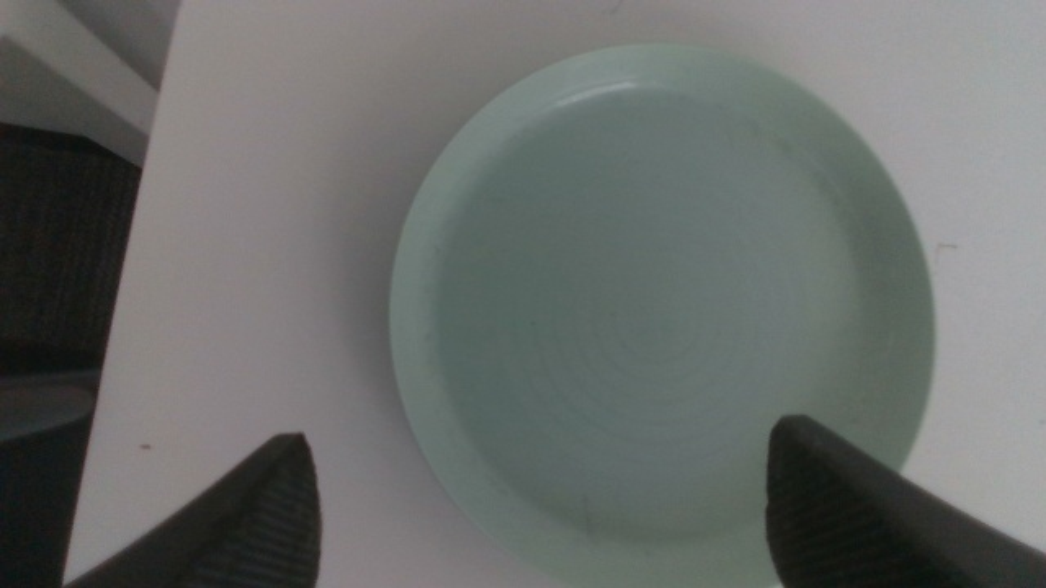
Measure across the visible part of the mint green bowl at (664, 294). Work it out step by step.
Actual size: about 19.5 cm
Opposite edges: (389, 316), (934, 316)
Apparent size = 934 - 389 = 545 px
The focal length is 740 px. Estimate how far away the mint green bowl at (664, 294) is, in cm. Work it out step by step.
Distance = focal length * actual size / apparent size = 740 * 19.5 / 545 = 26.5 cm
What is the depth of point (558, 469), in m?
0.260
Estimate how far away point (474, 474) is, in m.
0.256
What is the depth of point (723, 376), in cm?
27.0
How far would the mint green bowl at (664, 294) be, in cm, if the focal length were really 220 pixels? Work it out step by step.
Distance = focal length * actual size / apparent size = 220 * 19.5 / 545 = 7.9 cm
